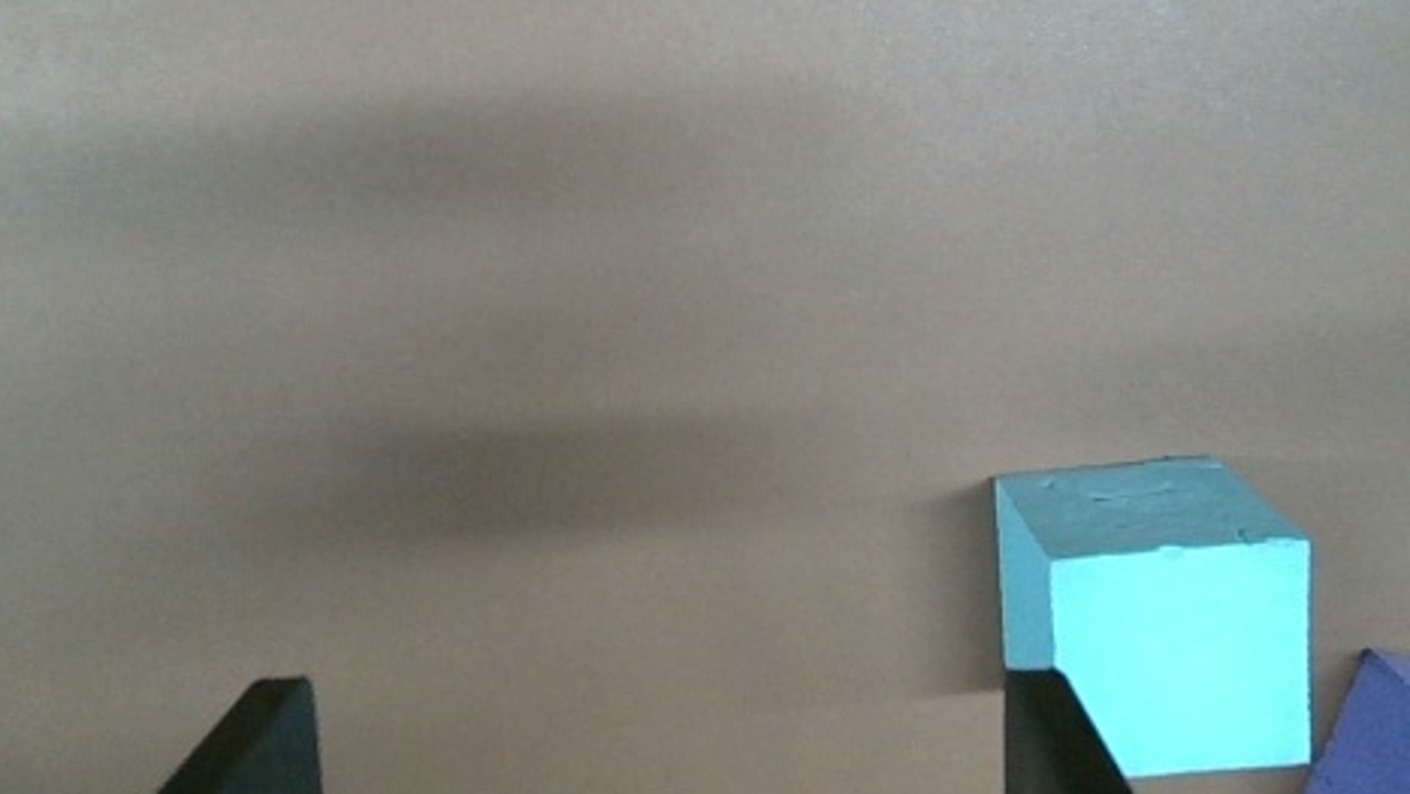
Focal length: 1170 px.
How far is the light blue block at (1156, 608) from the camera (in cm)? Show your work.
Actual size ≈ 7.8 cm
Edges: (1148, 464), (1167, 775)
Apparent size = √((1167 - 1148)² + (775 - 464)²) = 312 px
Depth = focal length × actual size / apparent size = 1170 × 7.8 / 312 = 29.2 cm
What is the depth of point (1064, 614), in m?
0.276
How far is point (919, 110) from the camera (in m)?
0.307
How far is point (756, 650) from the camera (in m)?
0.336
